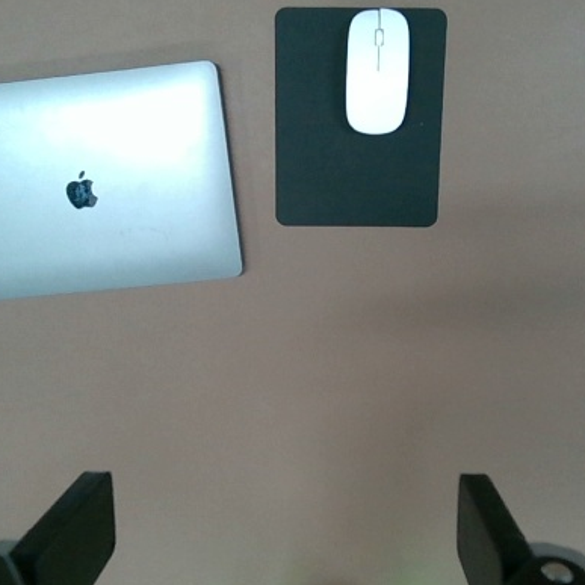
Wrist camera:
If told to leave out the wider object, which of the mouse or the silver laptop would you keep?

The mouse

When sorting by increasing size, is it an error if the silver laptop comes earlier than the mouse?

Yes

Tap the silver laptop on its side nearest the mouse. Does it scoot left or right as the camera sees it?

Left

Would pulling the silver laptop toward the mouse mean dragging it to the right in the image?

Yes

